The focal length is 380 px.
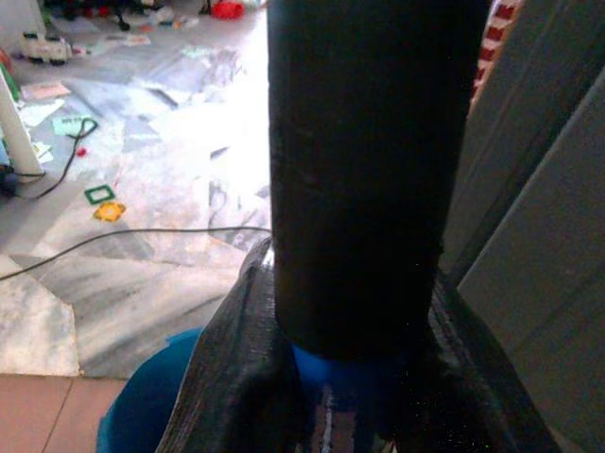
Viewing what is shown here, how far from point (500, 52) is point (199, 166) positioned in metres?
1.073

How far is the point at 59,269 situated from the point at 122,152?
517 millimetres

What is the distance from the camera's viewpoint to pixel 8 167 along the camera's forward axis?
1.097 metres

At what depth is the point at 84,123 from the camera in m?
1.404

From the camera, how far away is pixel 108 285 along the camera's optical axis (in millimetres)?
921

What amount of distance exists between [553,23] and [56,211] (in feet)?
3.883

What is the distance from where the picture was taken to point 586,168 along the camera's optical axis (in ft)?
1.414

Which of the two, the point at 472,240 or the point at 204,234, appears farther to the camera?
the point at 204,234

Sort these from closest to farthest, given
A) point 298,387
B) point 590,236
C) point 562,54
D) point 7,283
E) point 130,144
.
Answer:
point 298,387 → point 562,54 → point 590,236 → point 7,283 → point 130,144

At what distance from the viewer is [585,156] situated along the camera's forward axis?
426 millimetres

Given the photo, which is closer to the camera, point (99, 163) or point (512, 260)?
point (512, 260)

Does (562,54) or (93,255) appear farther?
(93,255)

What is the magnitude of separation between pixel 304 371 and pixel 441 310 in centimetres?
2.5

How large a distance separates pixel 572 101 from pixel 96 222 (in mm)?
1094

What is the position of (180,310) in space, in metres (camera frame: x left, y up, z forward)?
(0.289, -0.211, 0.894)

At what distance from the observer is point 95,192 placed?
1.147 meters

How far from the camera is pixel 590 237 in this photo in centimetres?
46.5

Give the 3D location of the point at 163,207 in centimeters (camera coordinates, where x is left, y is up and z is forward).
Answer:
(41.9, 4.2, 113.9)

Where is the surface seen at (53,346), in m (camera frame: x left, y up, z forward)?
(0.526, -0.265, 0.799)

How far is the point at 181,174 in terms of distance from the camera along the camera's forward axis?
1.259m

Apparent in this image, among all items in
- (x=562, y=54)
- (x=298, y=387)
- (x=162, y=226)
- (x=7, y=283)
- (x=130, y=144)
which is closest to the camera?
(x=298, y=387)

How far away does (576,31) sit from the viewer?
1.186 feet

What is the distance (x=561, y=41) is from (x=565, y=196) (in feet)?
0.595
